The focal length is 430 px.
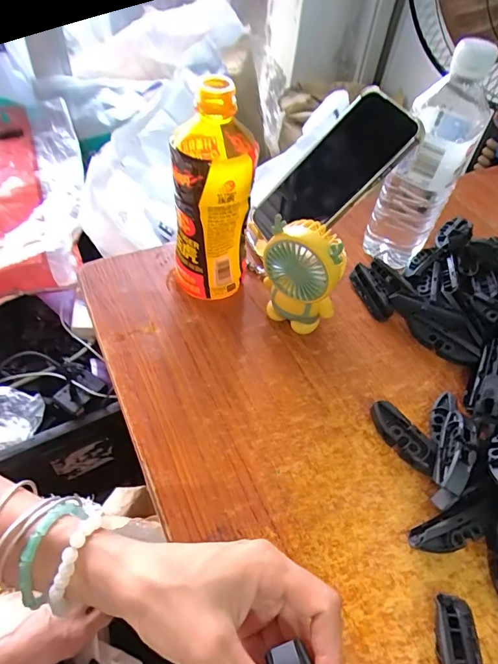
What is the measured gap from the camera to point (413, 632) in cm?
27.0

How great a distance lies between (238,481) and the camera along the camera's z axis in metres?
0.32

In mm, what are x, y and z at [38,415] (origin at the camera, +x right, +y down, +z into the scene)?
(-327, 129, 667)

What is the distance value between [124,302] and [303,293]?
17.9cm

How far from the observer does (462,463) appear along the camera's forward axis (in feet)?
0.99

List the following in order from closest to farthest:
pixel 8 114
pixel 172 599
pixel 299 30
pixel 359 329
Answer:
pixel 172 599 < pixel 359 329 < pixel 8 114 < pixel 299 30

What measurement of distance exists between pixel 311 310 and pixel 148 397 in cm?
16.3

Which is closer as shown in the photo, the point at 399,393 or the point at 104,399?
the point at 399,393

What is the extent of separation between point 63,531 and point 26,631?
0.25 meters

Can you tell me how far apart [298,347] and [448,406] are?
0.14 meters

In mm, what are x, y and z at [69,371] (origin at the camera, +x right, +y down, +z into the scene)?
(-294, 64, 704)

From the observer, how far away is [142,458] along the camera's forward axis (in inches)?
12.94

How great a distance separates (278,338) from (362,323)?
91 millimetres

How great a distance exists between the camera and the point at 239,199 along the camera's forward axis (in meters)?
0.35

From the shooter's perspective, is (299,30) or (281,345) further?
(299,30)

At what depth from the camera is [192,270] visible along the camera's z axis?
16.27 inches

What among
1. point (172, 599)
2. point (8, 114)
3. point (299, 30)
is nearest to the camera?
point (172, 599)

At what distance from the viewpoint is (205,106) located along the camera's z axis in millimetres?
334

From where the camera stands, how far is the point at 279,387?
14.81 inches

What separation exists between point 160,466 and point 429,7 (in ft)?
2.17

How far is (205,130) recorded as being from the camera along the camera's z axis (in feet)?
1.18

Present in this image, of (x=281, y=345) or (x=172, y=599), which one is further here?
(x=281, y=345)

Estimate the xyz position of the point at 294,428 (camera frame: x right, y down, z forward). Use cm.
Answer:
(3.7, 8.0, 35.3)
